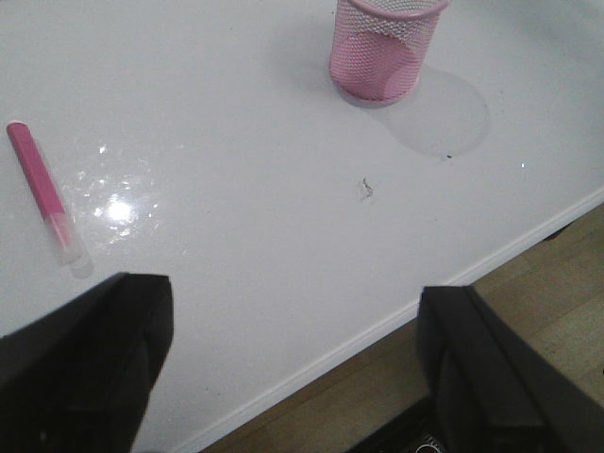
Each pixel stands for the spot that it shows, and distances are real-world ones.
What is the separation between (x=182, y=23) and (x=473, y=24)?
274 mm

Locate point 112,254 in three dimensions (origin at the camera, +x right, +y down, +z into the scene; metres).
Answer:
(-0.137, 0.035, 0.335)

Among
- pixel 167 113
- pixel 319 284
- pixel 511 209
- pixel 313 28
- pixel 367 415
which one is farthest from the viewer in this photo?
pixel 367 415

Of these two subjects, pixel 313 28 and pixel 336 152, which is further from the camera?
pixel 313 28

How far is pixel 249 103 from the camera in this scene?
39.7 cm

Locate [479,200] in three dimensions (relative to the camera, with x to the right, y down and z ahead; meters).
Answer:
(0.138, -0.004, 0.363)

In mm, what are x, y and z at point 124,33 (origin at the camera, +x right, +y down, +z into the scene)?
(-163, -157, 426)

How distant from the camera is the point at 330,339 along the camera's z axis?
12.37 inches

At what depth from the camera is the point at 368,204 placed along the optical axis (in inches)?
14.13

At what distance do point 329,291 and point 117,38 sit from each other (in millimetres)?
299

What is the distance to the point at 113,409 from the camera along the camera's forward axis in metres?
0.07

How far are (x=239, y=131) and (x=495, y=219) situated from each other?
0.21 m

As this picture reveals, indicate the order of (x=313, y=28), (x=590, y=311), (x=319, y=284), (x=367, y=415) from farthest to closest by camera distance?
(x=590, y=311) → (x=367, y=415) → (x=313, y=28) → (x=319, y=284)

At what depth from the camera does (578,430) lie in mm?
67

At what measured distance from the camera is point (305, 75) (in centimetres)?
41.1

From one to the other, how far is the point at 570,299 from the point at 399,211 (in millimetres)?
951

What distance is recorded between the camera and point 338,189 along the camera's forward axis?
364mm

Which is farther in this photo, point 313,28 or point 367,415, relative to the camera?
point 367,415

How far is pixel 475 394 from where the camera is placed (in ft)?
0.25

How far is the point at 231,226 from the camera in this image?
34.7 centimetres

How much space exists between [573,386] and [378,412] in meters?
1.02

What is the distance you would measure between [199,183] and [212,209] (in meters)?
0.03

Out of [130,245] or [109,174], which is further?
[109,174]
